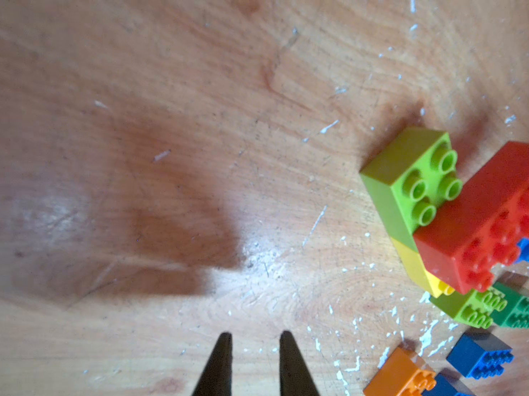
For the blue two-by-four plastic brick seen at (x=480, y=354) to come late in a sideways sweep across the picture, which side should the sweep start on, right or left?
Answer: Left.
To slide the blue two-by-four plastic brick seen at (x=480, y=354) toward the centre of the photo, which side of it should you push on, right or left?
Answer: Right.
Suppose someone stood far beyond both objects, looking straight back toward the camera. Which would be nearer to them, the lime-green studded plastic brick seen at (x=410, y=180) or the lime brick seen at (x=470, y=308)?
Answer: The lime brick.
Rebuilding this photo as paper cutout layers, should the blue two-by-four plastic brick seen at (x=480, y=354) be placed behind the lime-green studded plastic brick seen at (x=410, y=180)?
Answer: Yes.
